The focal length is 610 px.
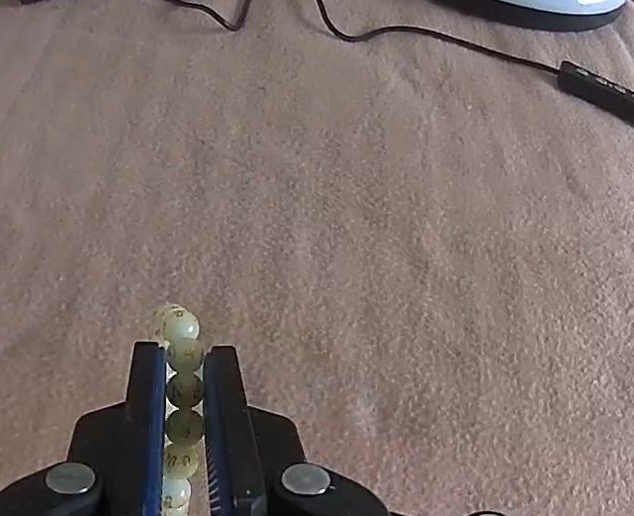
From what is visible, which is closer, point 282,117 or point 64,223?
point 64,223

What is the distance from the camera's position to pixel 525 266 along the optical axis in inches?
10.96

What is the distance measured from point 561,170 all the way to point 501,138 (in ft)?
0.12

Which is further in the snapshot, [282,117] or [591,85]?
[591,85]

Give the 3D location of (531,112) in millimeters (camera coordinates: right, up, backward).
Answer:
(128, 80, -333)

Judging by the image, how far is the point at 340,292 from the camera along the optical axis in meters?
0.26

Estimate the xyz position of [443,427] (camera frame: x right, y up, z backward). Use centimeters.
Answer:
(5.3, -6.8, -23.7)

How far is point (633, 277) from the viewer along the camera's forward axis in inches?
11.08

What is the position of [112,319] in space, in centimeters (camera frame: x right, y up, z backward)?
(-8.5, -2.7, -24.4)

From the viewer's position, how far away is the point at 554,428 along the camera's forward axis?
9.47 inches

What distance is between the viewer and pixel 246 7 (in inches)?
13.99

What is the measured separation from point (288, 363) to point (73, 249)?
10.8cm

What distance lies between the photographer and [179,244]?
10.44 inches

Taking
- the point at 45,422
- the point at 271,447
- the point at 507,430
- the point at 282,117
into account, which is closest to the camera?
the point at 271,447

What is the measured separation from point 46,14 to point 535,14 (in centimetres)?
32.1

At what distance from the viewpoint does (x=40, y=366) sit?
228 millimetres

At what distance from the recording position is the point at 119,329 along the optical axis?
24.2 cm

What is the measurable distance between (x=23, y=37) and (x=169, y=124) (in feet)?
0.42

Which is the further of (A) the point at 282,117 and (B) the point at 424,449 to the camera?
(A) the point at 282,117

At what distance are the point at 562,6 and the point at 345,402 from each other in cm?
29.4

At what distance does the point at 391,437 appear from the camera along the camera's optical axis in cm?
23.3

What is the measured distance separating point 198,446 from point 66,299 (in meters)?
0.16

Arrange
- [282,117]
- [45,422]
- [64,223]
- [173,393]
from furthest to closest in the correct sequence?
[282,117] → [64,223] → [45,422] → [173,393]
